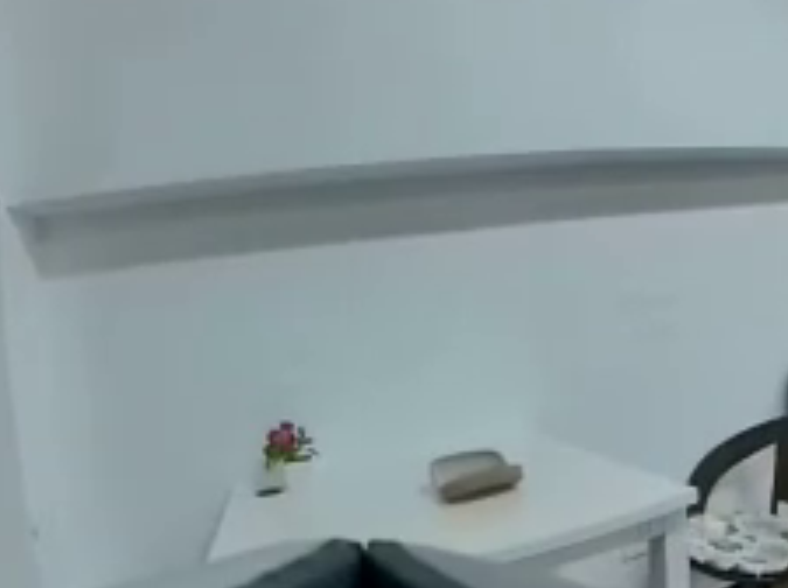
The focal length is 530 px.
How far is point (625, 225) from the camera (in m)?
1.471
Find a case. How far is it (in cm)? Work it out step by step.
Location: (467, 481)
Edges: (428, 482), (518, 469)
Apparent size = sqrt((518 - 428)^2 + (482 - 469)^2) = 91 px
Physical size ≈ 17.2 cm
Distance = focal length * physical size / apparent size = 530 * 17.2 / 91 = 100.2 cm
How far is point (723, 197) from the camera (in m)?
1.544
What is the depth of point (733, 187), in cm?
155.7
